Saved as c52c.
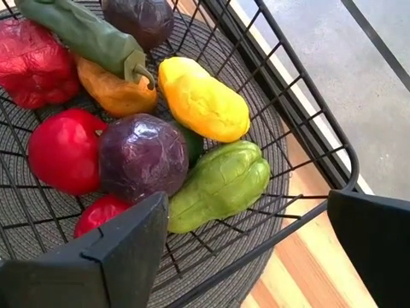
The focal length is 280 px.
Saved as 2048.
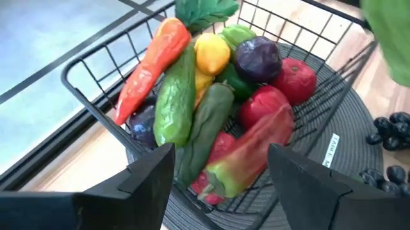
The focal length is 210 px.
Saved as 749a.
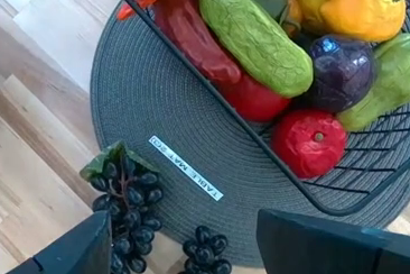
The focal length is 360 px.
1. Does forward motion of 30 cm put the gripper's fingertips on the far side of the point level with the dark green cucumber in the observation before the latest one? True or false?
True.
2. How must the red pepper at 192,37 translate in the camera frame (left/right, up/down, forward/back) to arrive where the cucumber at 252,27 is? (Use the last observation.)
4.6 cm right / 0.0 cm up / 2.3 cm back.
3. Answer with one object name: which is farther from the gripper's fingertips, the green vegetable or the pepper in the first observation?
The pepper.
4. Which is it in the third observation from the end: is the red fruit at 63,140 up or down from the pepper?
Down.
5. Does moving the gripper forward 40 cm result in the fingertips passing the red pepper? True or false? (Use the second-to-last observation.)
True.
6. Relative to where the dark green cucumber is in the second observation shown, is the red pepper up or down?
Up.
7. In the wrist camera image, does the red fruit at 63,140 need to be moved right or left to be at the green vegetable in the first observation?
Right.
